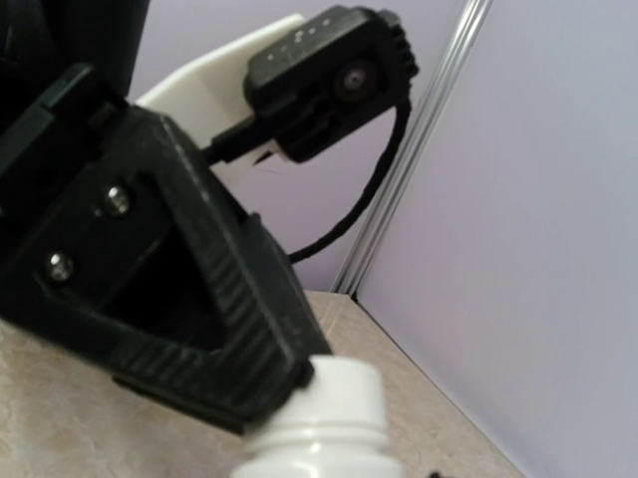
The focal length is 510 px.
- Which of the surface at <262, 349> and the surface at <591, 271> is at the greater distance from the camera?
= surface at <591, 271>
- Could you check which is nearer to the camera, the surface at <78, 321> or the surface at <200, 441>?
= surface at <78, 321>
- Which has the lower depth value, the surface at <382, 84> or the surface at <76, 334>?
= surface at <76, 334>
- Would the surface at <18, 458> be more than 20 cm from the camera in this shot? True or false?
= True
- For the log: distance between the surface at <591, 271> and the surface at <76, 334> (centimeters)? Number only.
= 66.4
